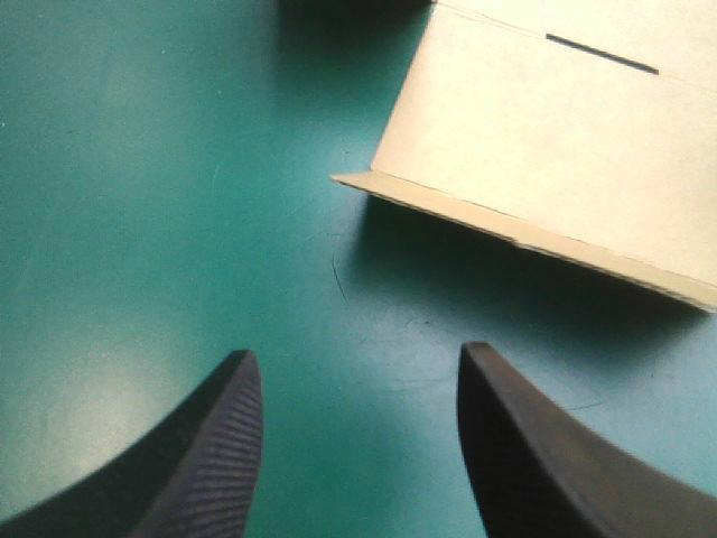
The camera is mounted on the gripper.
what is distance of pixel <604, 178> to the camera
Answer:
269 mm
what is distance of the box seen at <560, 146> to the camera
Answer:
274 mm
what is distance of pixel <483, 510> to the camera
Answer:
104 mm
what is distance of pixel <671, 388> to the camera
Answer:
244 mm
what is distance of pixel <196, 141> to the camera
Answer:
278 mm
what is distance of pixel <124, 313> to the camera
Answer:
255 mm
